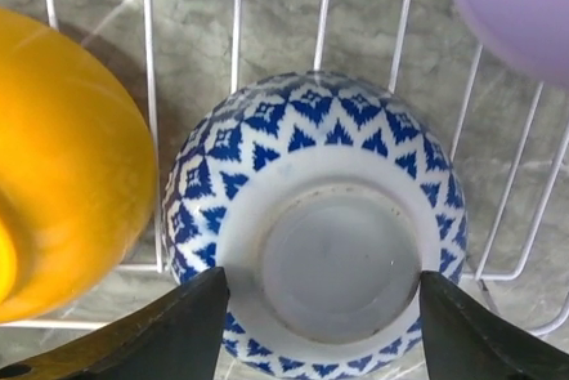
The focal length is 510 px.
Decreasing the gripper's distance from the orange-yellow bowl @ (x=37, y=161) requires a lateral move to the left.
If the robot picked up the patterned bowl @ (x=312, y=187), it would carry it to the orange-yellow bowl @ (x=37, y=161) by moving it to the left in the frame.
